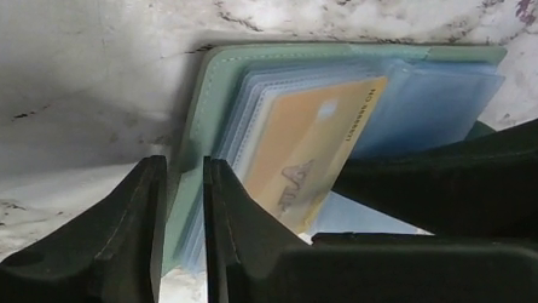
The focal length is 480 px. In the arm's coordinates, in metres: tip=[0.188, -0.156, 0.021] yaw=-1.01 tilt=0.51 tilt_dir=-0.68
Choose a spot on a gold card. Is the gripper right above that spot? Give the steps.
Gold card: at (310, 144)
Going straight down, the gripper lands at: (178, 158)
Error right in the image ≈ 0.048 m
Error up in the image ≈ -0.010 m, ignoring height (the point only appears above the landing spot because of the viewpoint)
Image right, in the arm's axes = (cos(yaw), sin(yaw)) = (cos(-1.01), sin(-1.01)) = (0.532, -0.847)
Image up, in the arm's axes = (-sin(yaw), cos(yaw)) = (0.847, 0.532)
Move = error right × image right + error up × image up = 0.048 × (0.532, -0.847) + (-0.010) × (0.847, 0.532) = (0.017, -0.046) m
New position = tip + move = (0.188, -0.156) + (0.017, -0.046) = (0.205, -0.202) m
Length of the move = √(0.017² + (-0.046)²) = 0.049 m
Lined up (within 0.02 m)? 0.049 ≥ 0.02, so no
